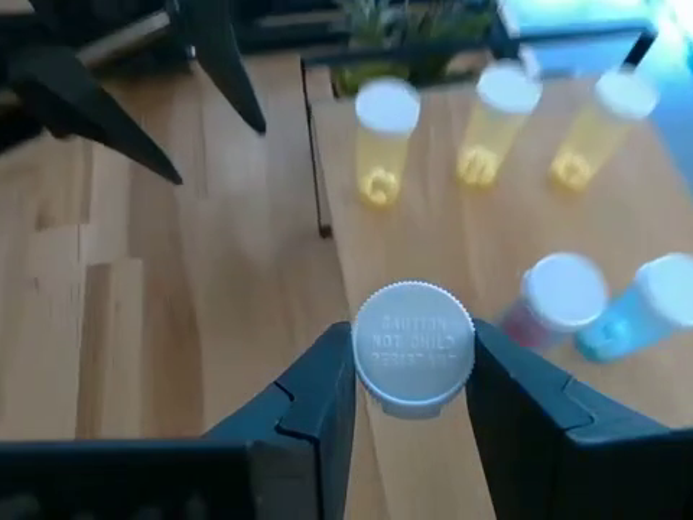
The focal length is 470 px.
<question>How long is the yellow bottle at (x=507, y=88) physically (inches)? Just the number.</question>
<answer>2.5</answer>
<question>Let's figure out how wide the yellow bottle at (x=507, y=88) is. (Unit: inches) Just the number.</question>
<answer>0.9</answer>
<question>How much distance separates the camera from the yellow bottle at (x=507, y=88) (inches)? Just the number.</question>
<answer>7.7</answer>
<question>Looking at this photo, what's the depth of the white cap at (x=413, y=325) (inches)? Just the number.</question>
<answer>3.8</answer>
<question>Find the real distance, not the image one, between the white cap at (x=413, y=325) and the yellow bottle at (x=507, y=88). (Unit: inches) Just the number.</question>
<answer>5.5</answer>
